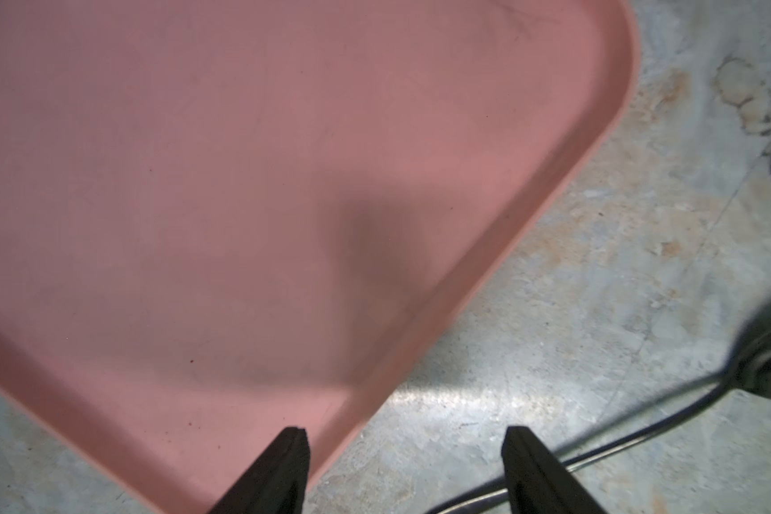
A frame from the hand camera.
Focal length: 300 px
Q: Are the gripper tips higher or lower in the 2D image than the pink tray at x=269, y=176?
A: Lower
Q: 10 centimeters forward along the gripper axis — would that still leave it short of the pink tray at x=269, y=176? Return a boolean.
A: False
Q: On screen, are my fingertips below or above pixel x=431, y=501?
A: Above
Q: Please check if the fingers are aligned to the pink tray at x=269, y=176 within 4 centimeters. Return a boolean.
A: False
